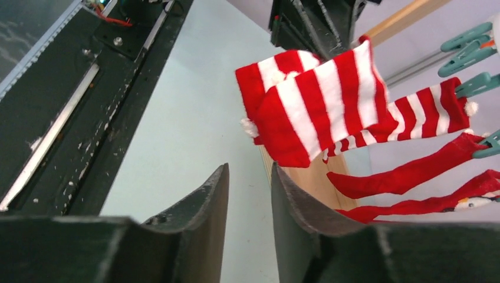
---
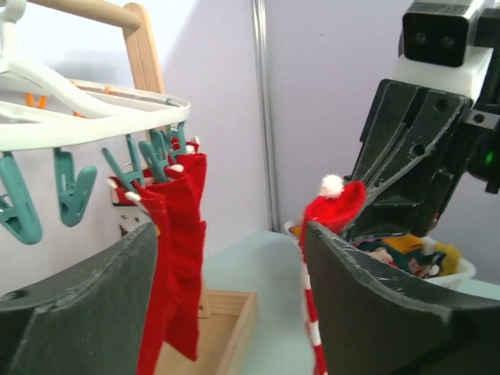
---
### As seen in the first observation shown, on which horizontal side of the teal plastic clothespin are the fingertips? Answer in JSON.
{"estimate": "left"}

